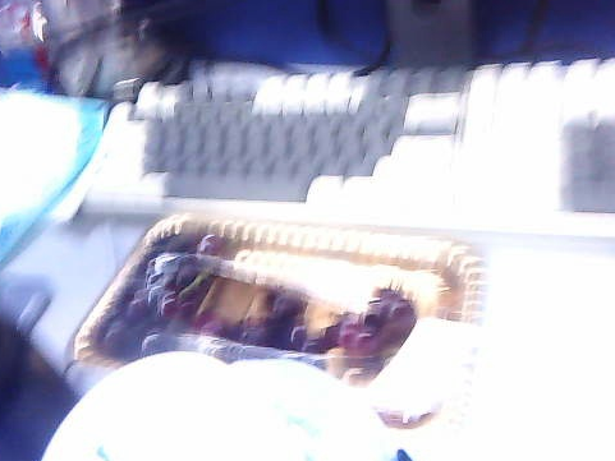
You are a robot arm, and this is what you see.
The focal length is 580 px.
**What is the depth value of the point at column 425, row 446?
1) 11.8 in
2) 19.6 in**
1) 11.8 in

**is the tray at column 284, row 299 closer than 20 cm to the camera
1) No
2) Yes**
1) No

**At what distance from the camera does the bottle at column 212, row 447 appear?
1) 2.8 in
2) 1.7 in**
1) 2.8 in

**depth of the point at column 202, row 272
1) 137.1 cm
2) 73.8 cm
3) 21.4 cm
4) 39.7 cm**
4) 39.7 cm

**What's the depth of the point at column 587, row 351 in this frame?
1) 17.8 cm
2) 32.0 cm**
2) 32.0 cm

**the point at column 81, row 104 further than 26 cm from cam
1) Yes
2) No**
1) Yes

